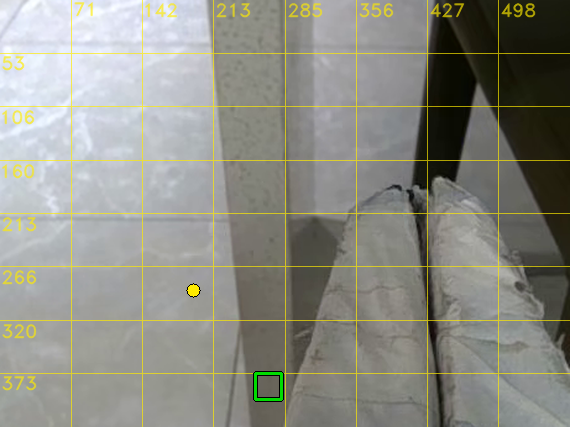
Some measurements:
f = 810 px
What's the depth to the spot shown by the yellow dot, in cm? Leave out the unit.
116.0

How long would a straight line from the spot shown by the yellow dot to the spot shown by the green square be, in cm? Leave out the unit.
53.1

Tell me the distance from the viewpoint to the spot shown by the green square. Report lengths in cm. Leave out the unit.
64.3

